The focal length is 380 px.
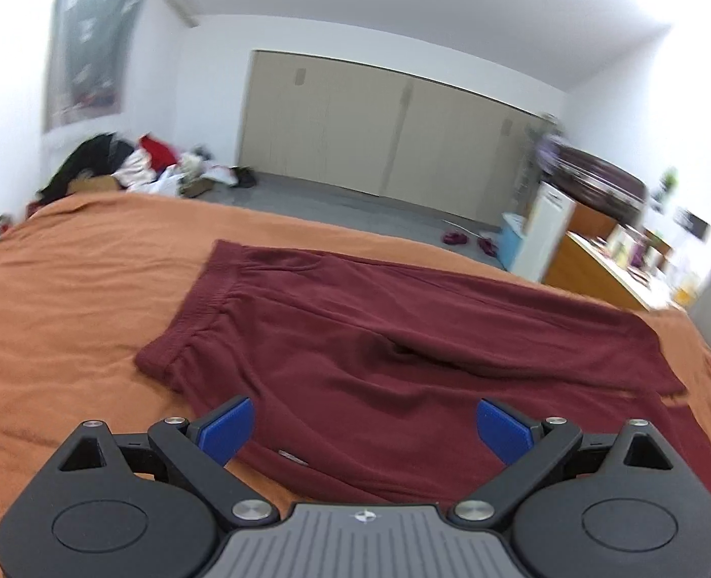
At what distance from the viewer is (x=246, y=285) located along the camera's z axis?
21.28 inches

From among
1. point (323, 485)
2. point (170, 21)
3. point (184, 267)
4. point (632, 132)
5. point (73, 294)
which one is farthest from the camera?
point (170, 21)

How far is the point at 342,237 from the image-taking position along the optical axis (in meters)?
0.78

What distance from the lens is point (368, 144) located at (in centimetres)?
293.2

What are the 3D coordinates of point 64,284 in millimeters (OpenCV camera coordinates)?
(-463, -15, 471)

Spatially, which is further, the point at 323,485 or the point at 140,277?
the point at 140,277

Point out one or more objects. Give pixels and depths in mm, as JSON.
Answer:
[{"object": "orange bedsheet", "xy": [59, 301], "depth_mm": 437}]

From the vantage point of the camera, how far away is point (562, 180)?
1.79 metres

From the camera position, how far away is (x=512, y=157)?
9.303 ft

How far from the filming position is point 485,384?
494mm

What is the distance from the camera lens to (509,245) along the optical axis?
98.02 inches

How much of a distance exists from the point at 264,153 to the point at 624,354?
9.914 feet

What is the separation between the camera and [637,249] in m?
1.29

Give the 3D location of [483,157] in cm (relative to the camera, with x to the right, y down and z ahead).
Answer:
(105.2, -109.5, 287.8)

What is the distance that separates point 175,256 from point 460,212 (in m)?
2.88

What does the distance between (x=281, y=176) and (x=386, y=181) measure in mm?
905

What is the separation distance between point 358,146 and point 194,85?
1.57m
